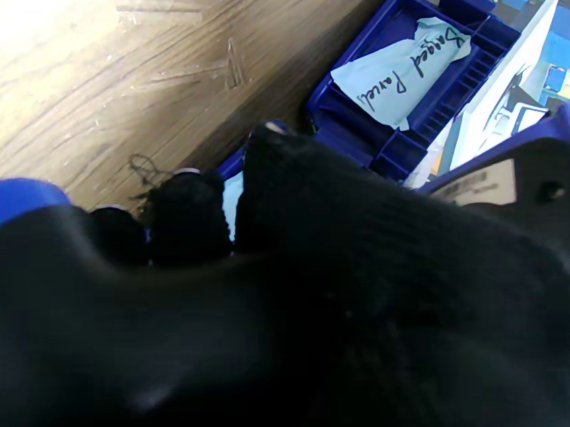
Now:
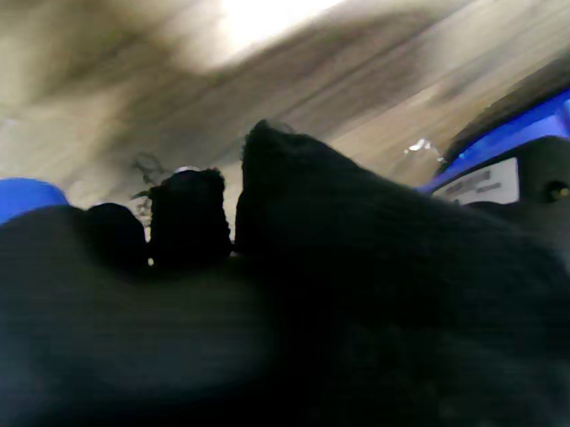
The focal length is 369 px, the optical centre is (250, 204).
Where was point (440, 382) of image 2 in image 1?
on the gripper
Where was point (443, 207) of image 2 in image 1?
on the gripper
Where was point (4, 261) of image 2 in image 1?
on the gripper
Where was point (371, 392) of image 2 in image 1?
on the gripper
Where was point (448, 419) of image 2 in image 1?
on the gripper
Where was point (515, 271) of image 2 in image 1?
on the gripper
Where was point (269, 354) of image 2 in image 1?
on the gripper
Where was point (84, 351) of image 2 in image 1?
on the gripper
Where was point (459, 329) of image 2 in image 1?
on the gripper
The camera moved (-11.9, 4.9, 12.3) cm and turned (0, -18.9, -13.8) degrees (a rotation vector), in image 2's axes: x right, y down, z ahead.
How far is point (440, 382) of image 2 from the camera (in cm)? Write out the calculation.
Same point in image 1: it moves with the camera, so can't triangulate
Depth ≈ 6.3 cm
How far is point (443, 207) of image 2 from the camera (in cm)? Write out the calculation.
Same point in image 1: it moves with the camera, so can't triangulate
Depth ≈ 8.4 cm
